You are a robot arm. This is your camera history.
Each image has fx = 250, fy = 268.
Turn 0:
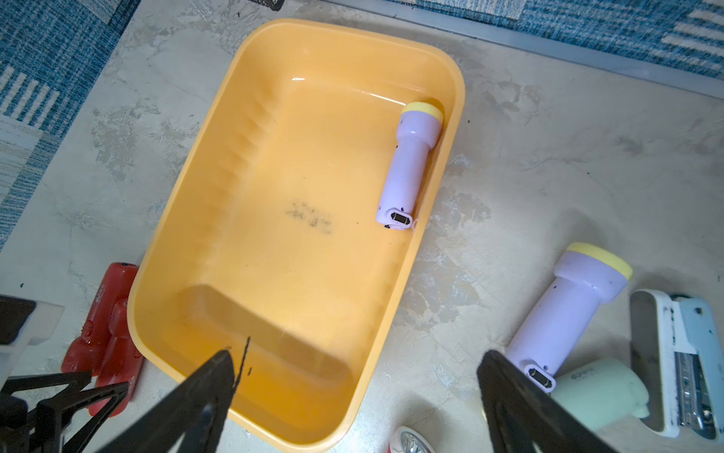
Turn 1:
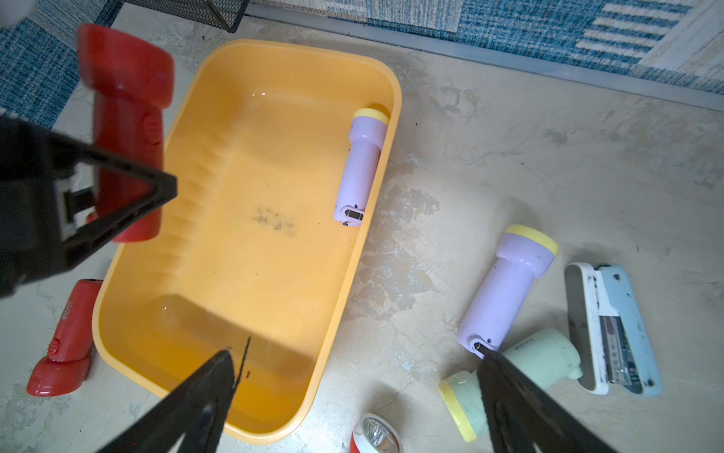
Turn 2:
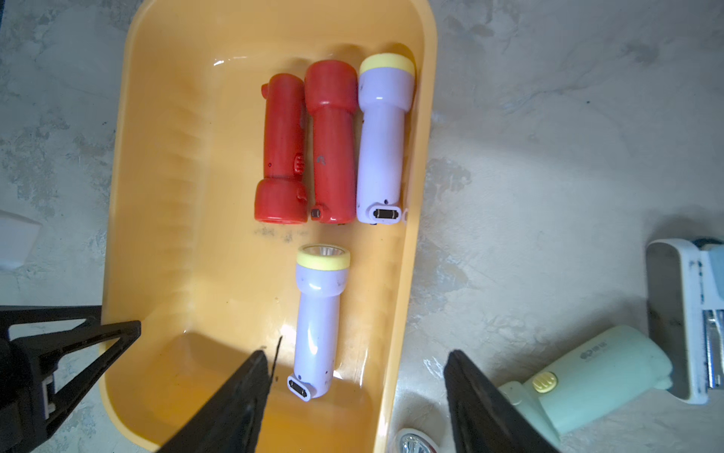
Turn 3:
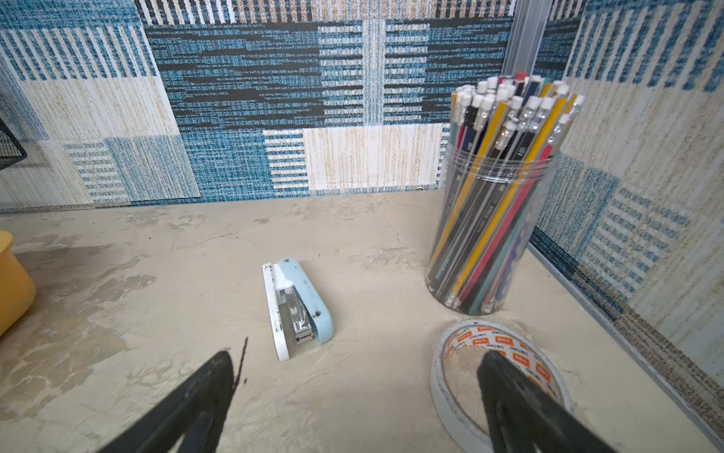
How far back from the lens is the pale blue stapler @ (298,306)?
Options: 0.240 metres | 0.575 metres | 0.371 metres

0.240 metres

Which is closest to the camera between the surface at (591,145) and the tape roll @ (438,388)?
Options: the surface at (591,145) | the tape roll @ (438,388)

the tape roll @ (438,388)

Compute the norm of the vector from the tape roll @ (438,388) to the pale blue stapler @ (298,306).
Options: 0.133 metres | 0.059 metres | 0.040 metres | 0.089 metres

0.133 metres

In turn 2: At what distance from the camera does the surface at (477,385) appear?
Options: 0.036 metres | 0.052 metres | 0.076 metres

0.076 metres

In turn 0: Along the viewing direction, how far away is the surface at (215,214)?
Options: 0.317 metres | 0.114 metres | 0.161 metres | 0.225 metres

0.317 metres

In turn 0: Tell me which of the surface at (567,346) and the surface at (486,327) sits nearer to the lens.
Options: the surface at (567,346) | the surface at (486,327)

the surface at (567,346)

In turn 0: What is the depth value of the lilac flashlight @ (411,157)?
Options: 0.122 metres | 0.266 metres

0.266 metres

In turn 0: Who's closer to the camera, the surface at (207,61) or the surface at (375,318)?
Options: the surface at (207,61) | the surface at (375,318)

the surface at (375,318)

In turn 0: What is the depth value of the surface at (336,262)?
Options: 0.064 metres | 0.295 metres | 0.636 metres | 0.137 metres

0.295 metres

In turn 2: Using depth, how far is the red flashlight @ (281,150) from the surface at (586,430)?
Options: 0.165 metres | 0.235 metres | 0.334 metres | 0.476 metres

0.334 metres

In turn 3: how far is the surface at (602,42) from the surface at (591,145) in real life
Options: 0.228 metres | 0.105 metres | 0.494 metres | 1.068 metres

0.105 metres

